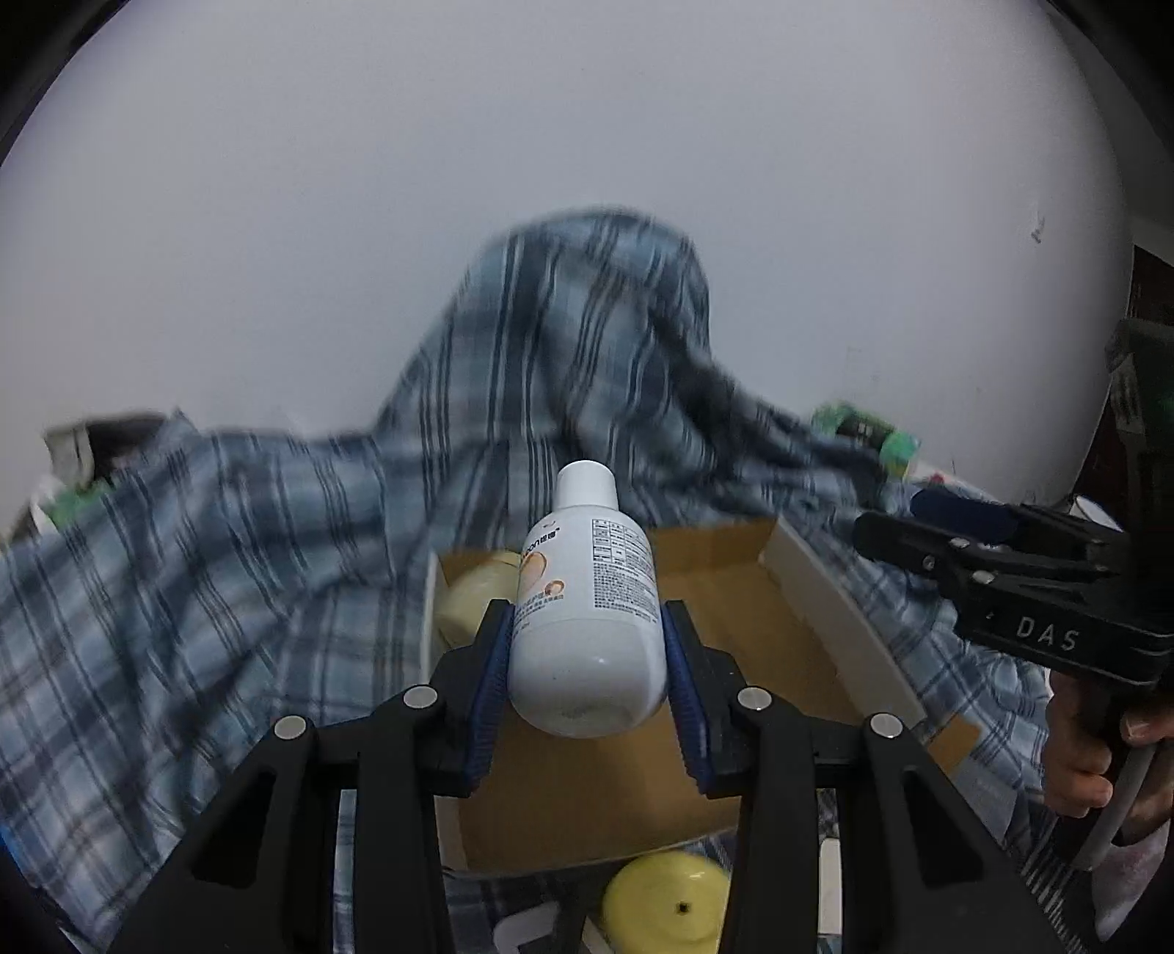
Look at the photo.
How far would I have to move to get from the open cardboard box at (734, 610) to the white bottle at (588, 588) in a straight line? 8.5 inches
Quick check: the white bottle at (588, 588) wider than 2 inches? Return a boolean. False
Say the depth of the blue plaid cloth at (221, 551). 8.7 inches
